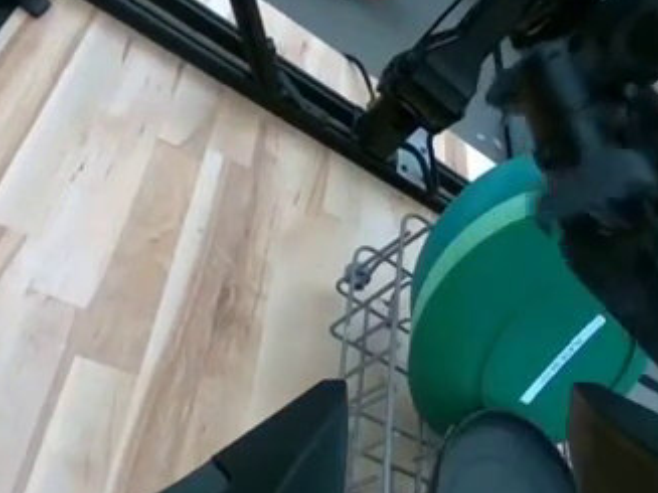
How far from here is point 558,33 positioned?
40.9 centimetres

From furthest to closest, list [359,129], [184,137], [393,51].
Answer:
[393,51] > [359,129] > [184,137]

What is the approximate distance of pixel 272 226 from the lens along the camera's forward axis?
62.4 centimetres

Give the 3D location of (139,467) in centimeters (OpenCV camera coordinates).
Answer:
(-12.3, 14.6, 43.4)

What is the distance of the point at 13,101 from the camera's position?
0.53 metres

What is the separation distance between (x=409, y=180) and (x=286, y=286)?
250mm

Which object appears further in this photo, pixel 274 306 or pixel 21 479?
pixel 274 306

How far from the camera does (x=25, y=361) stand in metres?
0.43

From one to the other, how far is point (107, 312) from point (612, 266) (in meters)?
0.34

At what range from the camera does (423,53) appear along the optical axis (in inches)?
25.42

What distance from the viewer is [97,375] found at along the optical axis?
452 mm

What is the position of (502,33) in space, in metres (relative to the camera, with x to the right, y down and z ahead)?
(0.167, -0.204, 0.620)

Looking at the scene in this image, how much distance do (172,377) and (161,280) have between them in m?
0.08

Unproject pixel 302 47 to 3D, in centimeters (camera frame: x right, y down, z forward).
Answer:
(-2.8, -23.9, 80.7)

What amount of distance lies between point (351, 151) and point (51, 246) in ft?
1.17

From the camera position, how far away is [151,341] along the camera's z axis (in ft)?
1.61

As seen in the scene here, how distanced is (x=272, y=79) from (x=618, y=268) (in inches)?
18.12

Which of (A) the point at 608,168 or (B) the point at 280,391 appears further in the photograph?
(B) the point at 280,391

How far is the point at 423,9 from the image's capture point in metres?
3.04

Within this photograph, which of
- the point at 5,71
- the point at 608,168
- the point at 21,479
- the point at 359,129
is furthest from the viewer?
the point at 359,129

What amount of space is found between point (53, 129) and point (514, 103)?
0.36 meters

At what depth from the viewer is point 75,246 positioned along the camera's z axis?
0.49 m

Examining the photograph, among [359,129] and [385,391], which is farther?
[359,129]
